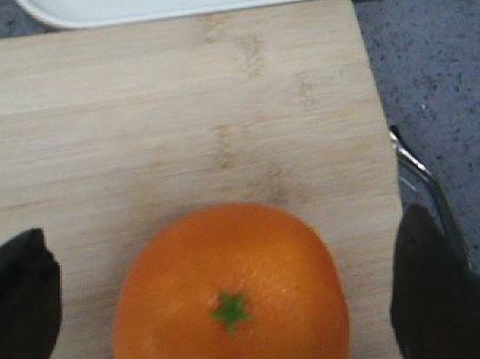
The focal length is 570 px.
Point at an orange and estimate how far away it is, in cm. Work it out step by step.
Position in the image: (231, 322)
Edge pixels: (112, 329), (348, 329)
Size in pixels = 348 - 112 = 236 px
Actual size ≈ 7.1 cm
Distance from the camera = focal length × actual size / size in pixels = 570 × 7.1 / 236 = 17.1 cm
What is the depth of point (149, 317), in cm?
16.7
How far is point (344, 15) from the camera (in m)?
0.26
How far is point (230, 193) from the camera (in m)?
0.23
